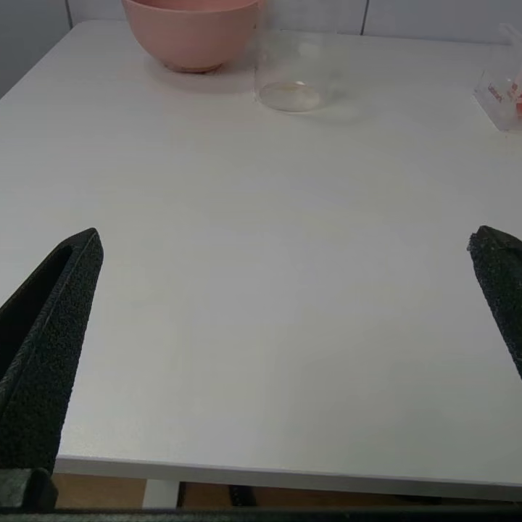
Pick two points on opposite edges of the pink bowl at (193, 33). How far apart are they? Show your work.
Physical size ≈ 12.1 cm
Edges: (135, 36), (251, 36)
Size in pixels = 251 - 135 = 116 px
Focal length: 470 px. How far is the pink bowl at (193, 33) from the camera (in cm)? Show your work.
Depth = focal length × physical size / size in pixels = 470 × 12.1 / 116 = 49.0 cm
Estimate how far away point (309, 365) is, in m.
0.252
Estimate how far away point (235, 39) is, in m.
0.487
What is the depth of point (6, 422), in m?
0.071
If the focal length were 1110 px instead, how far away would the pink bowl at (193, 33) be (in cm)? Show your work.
Depth = focal length × physical size / size in pixels = 1110 × 12.1 / 116 = 115.8 cm
